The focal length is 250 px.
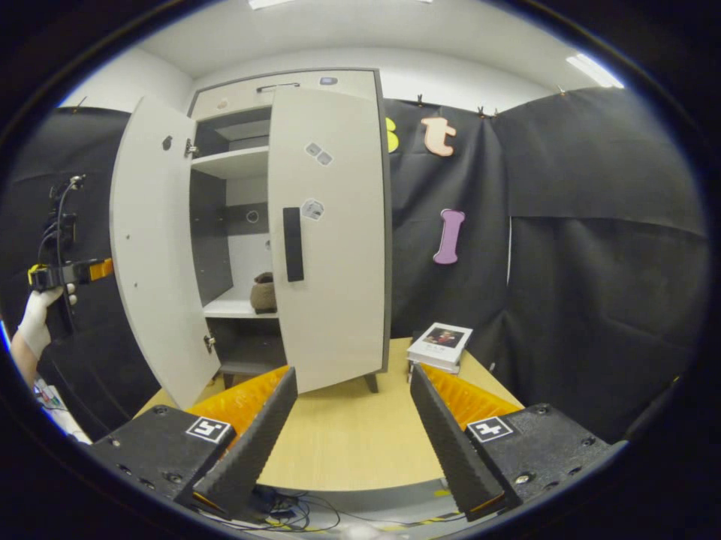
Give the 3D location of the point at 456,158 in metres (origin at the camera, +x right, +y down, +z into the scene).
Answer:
(0.507, -0.663, 1.061)

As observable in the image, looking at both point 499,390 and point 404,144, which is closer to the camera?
point 499,390

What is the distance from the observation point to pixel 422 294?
114.0cm

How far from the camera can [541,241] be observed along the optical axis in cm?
89.0

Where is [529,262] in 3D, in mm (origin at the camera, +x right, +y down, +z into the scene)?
(846, -50, 979)

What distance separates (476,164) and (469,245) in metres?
0.510

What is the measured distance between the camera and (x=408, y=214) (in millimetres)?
1083

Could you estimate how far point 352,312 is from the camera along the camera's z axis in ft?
1.727

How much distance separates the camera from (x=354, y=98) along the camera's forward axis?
433mm

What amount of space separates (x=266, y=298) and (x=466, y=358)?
75.3cm

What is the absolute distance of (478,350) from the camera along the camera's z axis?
1220mm

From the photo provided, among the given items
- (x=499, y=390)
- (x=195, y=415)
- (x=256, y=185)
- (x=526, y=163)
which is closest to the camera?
(x=195, y=415)

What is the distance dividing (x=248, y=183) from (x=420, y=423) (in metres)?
1.010

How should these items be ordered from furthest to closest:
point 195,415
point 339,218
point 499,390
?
point 499,390
point 339,218
point 195,415

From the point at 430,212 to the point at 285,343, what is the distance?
3.072ft

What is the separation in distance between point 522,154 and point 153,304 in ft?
5.071

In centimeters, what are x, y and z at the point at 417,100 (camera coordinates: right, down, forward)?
(33.2, -107.0, 97.8)

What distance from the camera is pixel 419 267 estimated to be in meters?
1.120

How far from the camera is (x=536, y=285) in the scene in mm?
943

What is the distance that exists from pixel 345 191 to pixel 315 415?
646mm

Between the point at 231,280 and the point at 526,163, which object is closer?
the point at 231,280

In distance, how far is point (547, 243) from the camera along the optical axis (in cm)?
85.2
